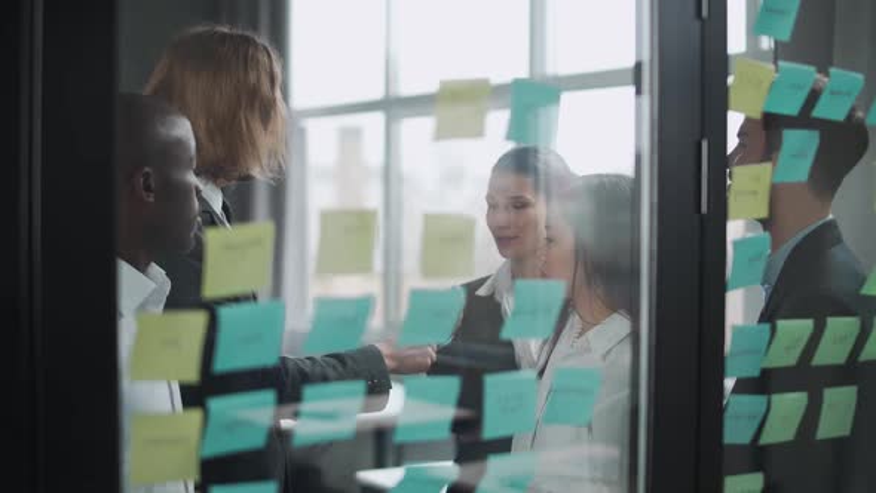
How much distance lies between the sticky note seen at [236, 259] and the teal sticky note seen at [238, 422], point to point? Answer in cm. 17.5 centimetres.
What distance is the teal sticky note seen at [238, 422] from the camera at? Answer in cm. 163.6 centimetres.
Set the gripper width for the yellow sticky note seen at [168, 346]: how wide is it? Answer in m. 0.088 metres.
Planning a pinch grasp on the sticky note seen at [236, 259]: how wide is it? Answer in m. 0.088 metres.
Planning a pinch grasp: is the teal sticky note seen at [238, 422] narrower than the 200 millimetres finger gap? Yes.
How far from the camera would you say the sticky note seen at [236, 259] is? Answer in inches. 63.6 inches.
